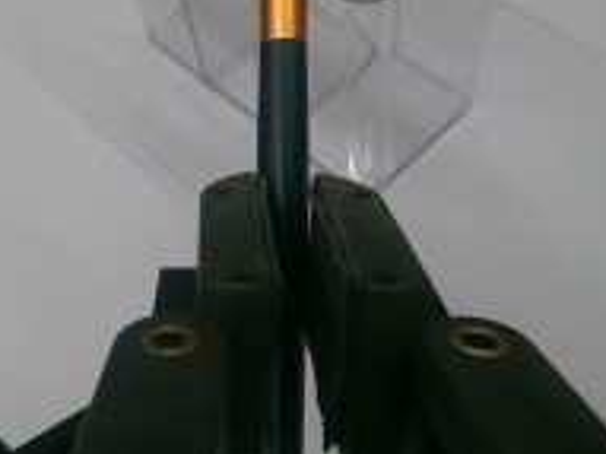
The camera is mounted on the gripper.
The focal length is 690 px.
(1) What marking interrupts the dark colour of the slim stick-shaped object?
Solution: It has a shiny gold-coloured section near the top edge of the picture.
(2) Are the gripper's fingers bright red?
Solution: No, the gripper's fingers are black.
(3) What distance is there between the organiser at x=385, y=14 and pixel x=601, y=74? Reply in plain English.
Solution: The segment joining the organiser at x=385, y=14 and pixel x=601, y=74 has a length of 12.6 centimeters.
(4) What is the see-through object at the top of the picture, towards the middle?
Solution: A clear plastic container
